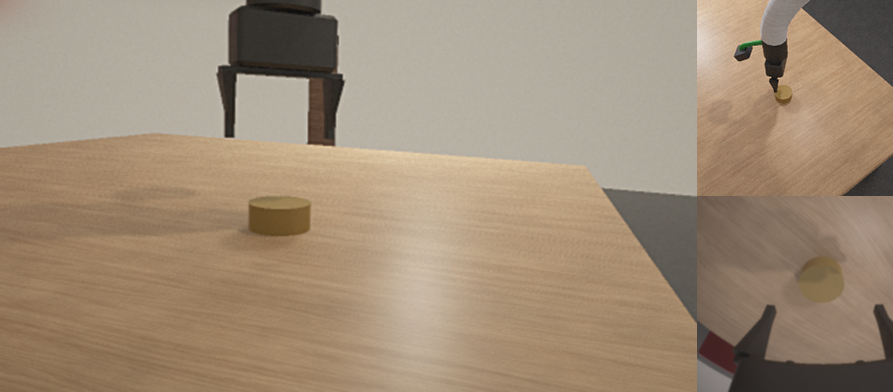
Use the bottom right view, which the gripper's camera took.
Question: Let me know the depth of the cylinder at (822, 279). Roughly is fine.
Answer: 0.17 meters from the camera.

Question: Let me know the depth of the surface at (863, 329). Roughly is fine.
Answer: 0.25 meters from the camera.

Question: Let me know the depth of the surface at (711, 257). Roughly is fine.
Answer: 0.21 meters from the camera.

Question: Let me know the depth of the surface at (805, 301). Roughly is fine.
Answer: 0.23 meters from the camera.

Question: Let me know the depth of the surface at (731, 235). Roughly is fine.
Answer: 0.18 meters from the camera.

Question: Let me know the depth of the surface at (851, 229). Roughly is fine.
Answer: 0.15 meters from the camera.

